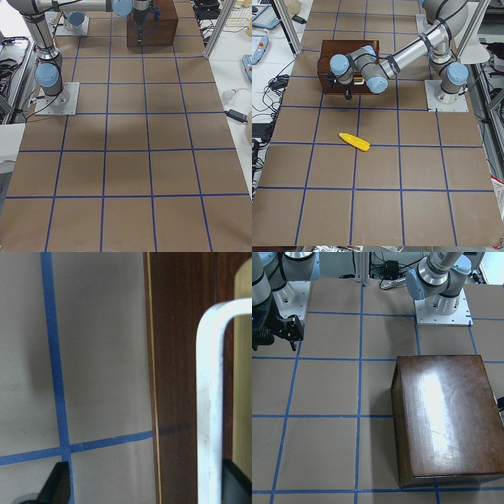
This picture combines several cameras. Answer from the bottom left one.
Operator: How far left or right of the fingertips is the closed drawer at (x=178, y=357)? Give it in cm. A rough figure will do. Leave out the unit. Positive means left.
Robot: -4
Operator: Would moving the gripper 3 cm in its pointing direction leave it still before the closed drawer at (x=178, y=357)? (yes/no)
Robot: yes
